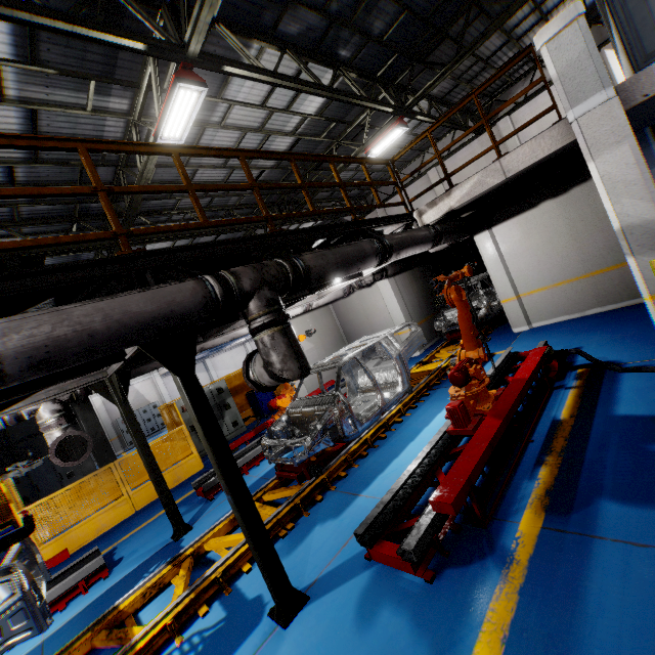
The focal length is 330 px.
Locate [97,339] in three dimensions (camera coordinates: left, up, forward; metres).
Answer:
(1.85, -0.09, 2.64)

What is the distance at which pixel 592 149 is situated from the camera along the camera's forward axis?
195 inches

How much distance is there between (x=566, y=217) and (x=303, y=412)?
8.36 meters

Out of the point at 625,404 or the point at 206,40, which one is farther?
the point at 206,40

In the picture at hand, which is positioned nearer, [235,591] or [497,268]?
[235,591]

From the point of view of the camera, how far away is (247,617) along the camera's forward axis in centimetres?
373

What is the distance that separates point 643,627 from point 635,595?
9.5 inches

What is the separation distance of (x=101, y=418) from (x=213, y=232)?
16.5 metres

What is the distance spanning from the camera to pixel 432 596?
9.98 ft

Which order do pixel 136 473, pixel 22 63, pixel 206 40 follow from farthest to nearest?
pixel 136 473 > pixel 206 40 > pixel 22 63

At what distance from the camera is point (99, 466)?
948 centimetres

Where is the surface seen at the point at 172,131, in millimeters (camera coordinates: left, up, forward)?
(3281, 4147, 6930)

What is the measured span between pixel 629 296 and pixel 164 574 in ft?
37.6

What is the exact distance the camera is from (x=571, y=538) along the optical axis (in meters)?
3.01

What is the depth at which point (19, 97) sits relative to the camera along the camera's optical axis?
6.48 metres

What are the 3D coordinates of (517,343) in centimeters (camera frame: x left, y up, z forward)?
(-527, -44, 909)

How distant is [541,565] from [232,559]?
12.4ft

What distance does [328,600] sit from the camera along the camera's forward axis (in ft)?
11.5

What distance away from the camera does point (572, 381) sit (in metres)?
5.79

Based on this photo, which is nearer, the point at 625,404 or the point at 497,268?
the point at 625,404

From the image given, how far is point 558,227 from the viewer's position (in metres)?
8.72

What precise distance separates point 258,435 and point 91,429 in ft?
16.0

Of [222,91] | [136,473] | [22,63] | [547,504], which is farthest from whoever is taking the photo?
[136,473]
